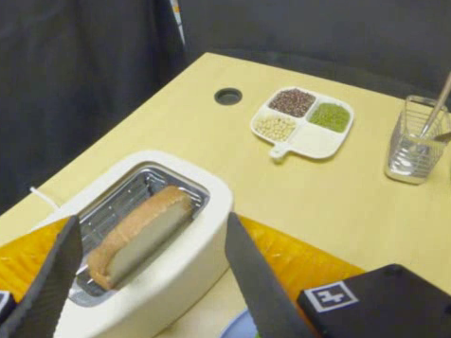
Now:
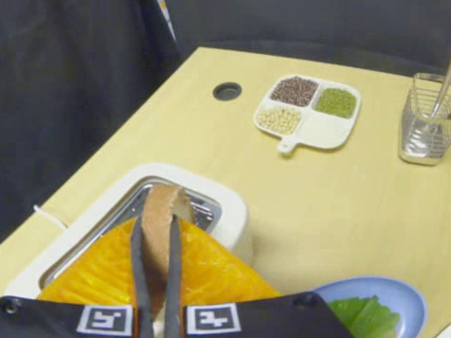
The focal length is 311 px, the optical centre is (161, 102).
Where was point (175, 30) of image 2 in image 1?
[185, 34]
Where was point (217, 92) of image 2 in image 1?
[218, 96]
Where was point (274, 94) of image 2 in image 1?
[272, 103]
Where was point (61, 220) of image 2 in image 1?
[54, 200]
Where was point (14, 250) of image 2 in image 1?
[4, 227]
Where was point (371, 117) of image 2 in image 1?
[362, 134]
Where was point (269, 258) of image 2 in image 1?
hidden
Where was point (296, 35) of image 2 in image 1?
[300, 48]
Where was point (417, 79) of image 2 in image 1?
[409, 101]
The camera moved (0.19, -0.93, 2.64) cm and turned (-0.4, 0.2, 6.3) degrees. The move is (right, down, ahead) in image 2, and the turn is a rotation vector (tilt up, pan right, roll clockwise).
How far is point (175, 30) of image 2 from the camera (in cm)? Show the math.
Match in image 1: (185, 34)
Lens distortion: too large to triangulate
Depth by eye ≈ 82.6 cm
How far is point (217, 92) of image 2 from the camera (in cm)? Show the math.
Match in image 1: (218, 96)
Lens distortion: small
Without the rotation = (218, 96) rotated by (0.4, -0.2, -6.3) degrees = (216, 88)
Disparity in y = 88 − 92 = -4 px, too small to triangulate
Depth by eye ≈ 58.1 cm
